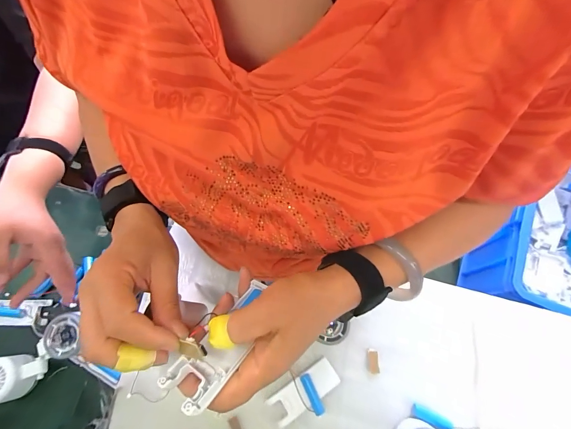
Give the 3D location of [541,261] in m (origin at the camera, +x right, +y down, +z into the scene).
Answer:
(0.520, 0.095, 0.635)

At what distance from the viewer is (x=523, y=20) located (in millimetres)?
128

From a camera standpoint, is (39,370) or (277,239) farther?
(39,370)

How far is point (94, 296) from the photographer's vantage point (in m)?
0.203

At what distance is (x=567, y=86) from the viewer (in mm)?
155

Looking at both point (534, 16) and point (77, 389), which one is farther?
point (77, 389)

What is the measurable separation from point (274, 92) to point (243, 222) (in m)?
0.117

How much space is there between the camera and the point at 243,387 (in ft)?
0.677

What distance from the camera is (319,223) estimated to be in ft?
0.726

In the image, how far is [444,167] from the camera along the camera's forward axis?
7.65 inches

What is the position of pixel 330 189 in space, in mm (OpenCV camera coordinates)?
(30, -18, 204)

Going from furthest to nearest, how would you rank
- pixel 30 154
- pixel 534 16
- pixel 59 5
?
1. pixel 30 154
2. pixel 59 5
3. pixel 534 16

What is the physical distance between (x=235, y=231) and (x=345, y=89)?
14.1cm

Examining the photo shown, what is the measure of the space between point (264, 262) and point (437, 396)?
31.5 cm

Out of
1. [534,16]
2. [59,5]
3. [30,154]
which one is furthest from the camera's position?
[30,154]

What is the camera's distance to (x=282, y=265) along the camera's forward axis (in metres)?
0.356

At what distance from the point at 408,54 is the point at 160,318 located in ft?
0.746

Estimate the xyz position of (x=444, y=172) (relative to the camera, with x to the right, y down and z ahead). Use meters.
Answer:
(0.103, -0.028, 0.197)

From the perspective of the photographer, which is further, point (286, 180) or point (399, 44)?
point (286, 180)

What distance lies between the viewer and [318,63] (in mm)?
141

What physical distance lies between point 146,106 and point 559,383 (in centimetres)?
61.7

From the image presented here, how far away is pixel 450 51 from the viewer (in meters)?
0.133

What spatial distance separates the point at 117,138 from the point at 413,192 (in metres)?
0.231
